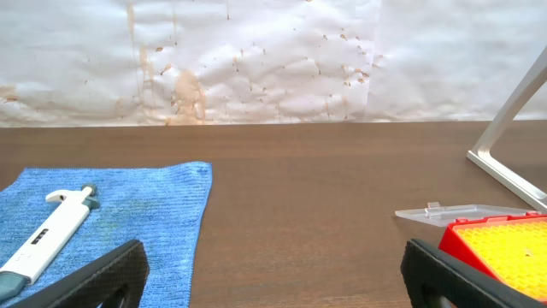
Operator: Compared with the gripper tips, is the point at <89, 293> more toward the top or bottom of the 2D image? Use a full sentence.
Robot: The point at <89, 293> is closer to the bottom edge than the gripper tips.
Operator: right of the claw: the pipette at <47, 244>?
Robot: No.
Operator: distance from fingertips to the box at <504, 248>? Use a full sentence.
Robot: Right now, the box at <504, 248> is 26.6 centimetres from the gripper tips.
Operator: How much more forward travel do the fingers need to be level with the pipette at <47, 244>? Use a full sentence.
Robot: The axial distance from the jaws to the pipette at <47, 244> is 13.1 centimetres.
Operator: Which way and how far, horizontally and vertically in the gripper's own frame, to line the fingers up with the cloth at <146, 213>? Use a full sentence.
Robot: Move the gripper 17.1 centimetres to the left and 15.4 centimetres down.
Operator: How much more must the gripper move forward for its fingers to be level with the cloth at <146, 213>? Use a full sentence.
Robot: The gripper's remaining advance to be level with the cloth at <146, 213> is 20.6 centimetres.
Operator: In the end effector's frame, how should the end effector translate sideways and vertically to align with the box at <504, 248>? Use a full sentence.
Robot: The gripper should go 20.6 centimetres to the right and 11.1 centimetres down.
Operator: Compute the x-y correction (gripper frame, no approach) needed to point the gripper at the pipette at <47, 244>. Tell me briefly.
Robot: Shift 24.2 centimetres to the left and 14.0 centimetres down.
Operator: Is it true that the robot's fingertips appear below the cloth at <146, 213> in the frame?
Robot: Yes.
